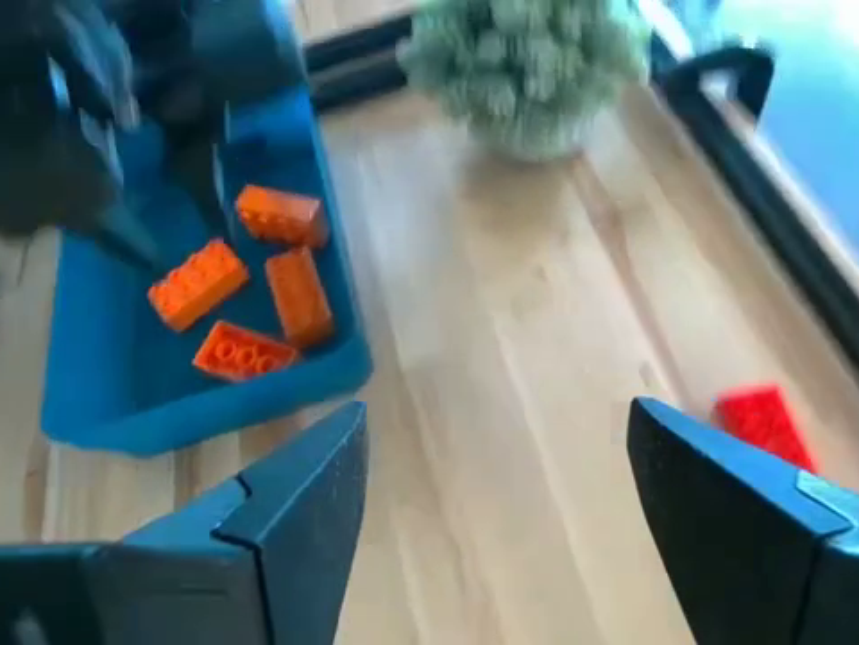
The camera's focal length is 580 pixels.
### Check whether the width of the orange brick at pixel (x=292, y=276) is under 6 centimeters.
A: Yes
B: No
A

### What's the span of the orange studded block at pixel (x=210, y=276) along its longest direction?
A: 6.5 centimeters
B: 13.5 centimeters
A

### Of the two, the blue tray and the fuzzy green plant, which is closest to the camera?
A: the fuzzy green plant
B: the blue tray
A

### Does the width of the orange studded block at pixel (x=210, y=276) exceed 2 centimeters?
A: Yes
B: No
A

